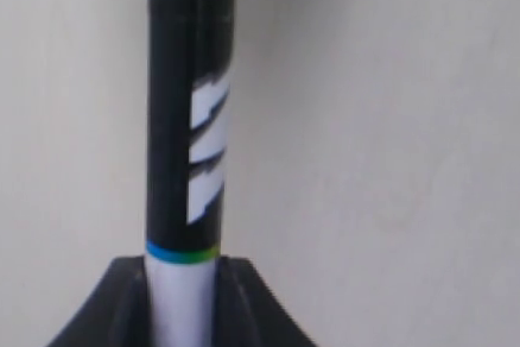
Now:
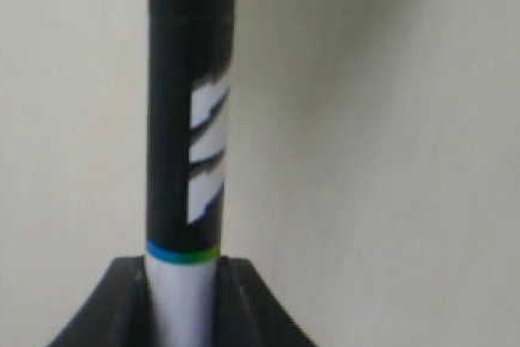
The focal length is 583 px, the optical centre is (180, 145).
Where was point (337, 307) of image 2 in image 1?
[310, 238]
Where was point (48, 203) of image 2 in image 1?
out of view
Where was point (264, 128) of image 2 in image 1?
hidden
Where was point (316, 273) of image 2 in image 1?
[286, 209]
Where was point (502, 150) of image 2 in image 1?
[467, 50]
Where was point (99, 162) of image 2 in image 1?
[34, 137]
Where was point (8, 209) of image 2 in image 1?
out of view
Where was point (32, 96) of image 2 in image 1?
out of view
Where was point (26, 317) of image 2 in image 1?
out of view
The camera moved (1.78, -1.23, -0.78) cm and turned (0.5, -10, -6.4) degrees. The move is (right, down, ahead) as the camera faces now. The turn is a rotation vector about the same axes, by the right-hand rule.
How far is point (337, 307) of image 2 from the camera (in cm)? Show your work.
Match in image 1: (310, 238)
Lens distortion: small
Corrected for the turn = (310, 238) rotated by (-0.5, 10, 6.4) degrees = (410, 269)
Parallax in x = 410 - 337 = 73 px
Pixels from centre = 410 - 180 = 230 px
Depth = (focal length * move right - pixels from centre * move ahead) / parallax = (583 * 1.78 - 230 * (-0.78)) / 73 = (1037.74 - (-179.4)) / 73 = 1217.14 / 73 = 16.7 cm
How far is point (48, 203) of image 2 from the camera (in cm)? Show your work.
Match in image 1: out of view, so can't triangulate
Estimated depth: about 28.8 cm
